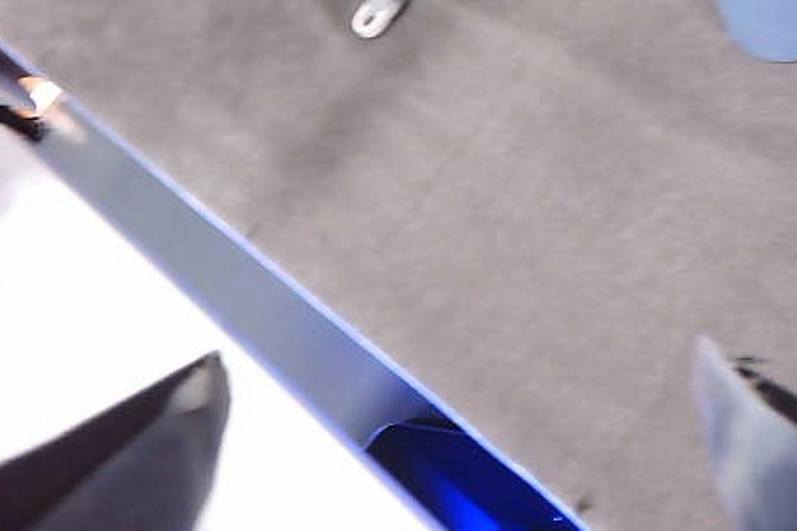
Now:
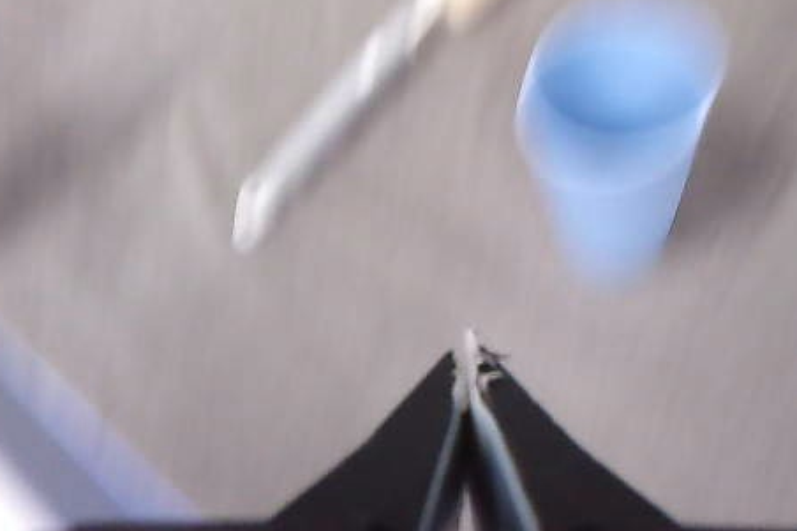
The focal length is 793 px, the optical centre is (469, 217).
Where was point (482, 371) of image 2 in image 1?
on the gripper
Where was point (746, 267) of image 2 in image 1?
out of view
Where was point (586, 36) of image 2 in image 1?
out of view
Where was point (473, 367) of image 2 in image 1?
on the gripper
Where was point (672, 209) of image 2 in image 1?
out of view
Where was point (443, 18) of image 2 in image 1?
out of view
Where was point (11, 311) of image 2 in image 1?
[146, 142]
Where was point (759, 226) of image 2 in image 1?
out of view
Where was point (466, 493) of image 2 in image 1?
on the gripper
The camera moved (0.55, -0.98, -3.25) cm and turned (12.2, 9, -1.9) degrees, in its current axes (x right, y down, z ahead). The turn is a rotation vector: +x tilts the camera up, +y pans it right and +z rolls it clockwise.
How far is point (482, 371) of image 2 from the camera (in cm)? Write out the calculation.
Match in image 1: it moves with the camera, so can't triangulate
Depth by eye ≈ 12.4 cm
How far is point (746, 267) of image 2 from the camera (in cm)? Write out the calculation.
Match in image 1: out of view, so can't triangulate
Depth by eye ≈ 40.7 cm
